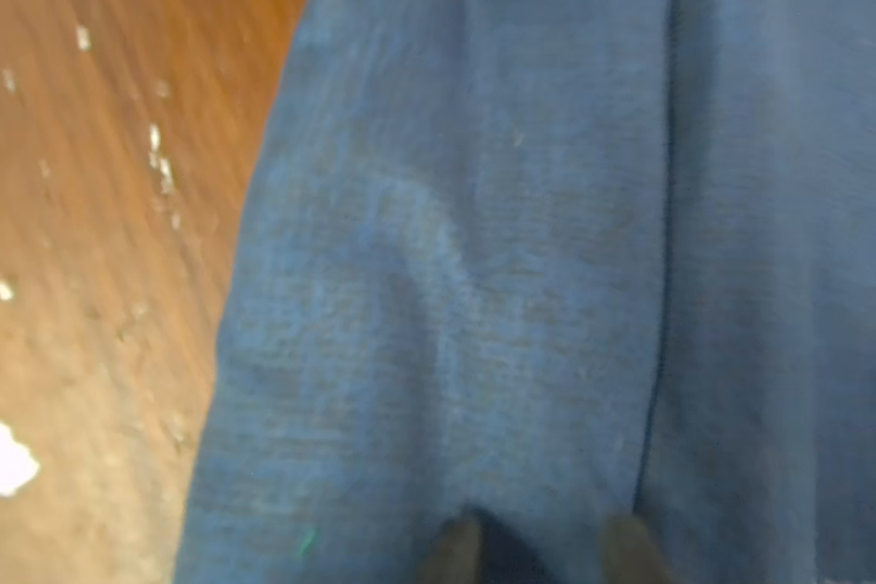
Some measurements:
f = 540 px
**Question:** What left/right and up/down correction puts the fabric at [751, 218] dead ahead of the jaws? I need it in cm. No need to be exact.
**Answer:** Right 5 cm; up 4 cm.

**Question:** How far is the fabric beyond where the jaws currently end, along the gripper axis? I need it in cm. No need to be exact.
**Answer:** 5 cm.

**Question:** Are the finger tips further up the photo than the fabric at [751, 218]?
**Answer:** No.

